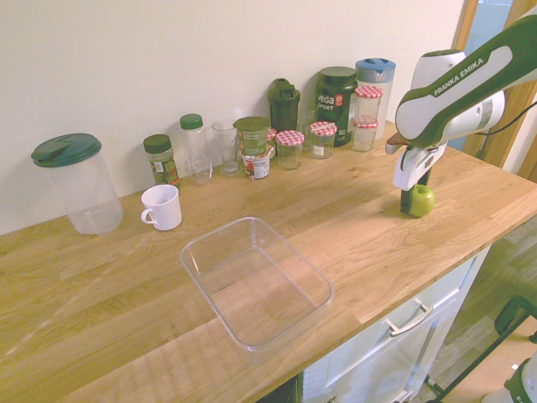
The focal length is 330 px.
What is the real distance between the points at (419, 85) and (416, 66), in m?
0.036
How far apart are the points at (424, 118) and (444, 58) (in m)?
0.146
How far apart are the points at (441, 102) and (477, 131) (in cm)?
12.5
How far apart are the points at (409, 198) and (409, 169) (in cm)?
11.1
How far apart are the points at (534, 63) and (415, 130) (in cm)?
17.7
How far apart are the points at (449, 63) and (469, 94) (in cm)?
16.4
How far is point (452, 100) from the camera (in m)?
0.469
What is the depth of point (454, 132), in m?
0.534
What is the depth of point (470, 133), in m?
0.559
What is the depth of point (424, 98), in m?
0.511
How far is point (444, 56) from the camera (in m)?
0.573
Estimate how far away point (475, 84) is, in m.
0.435
